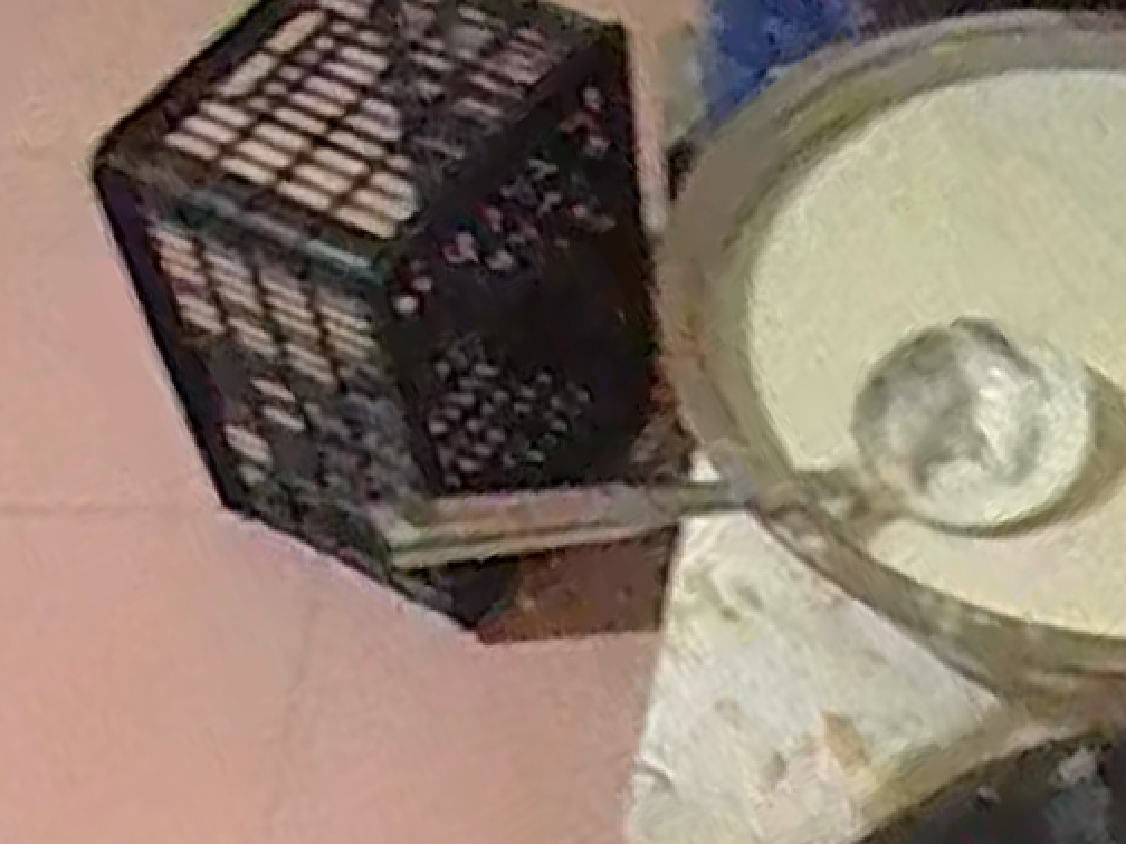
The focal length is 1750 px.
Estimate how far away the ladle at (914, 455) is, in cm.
78.8
